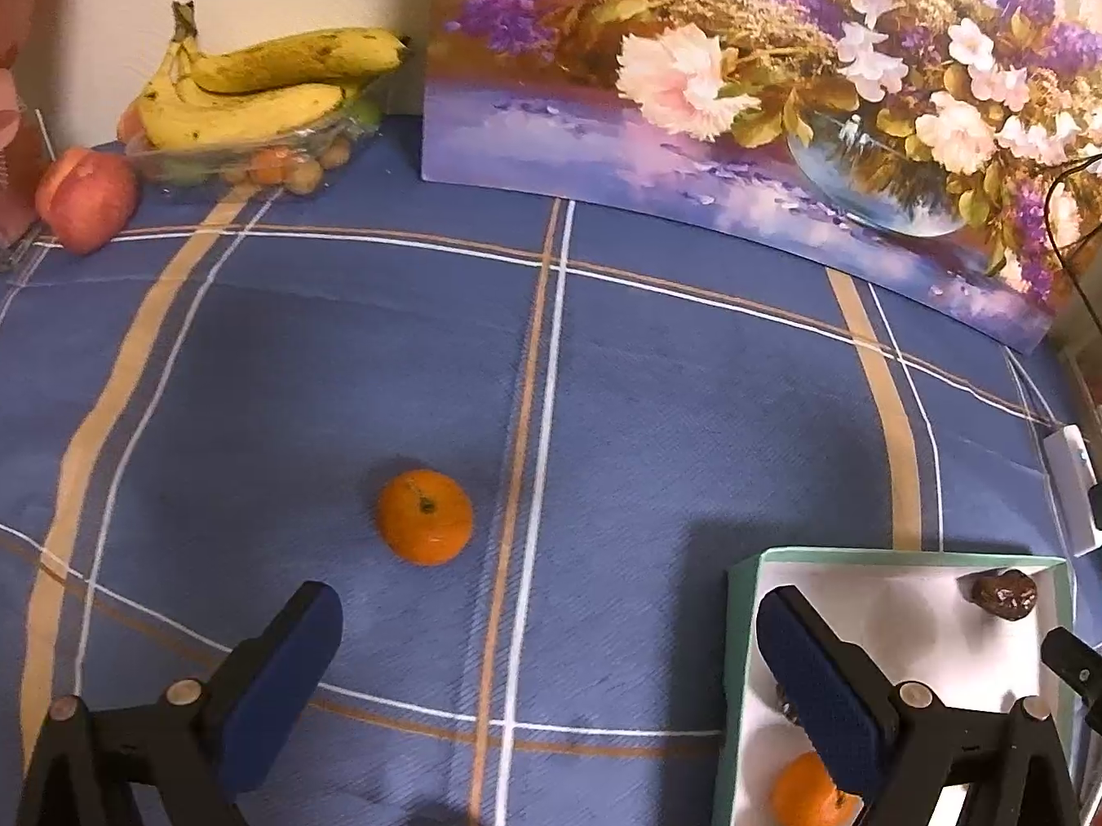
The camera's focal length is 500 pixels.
Moving your eyes downward from the top of the picture, which do you hit first: the flower painting or the orange at (425,514)? -> the flower painting
Turning the camera which way, left or right, would succeed in moving the white tray at (905,606) toward the centre of the frame? -> right
Would it be wrong to say the flower painting is in the left half of the picture? -> yes
Which side of the white tray at (905,606) would you tap to send it away from the middle of the picture, right or left? -> left
Turn this picture upside down. Is the flower painting then on the left or right of the orange at (425,514)? -> left
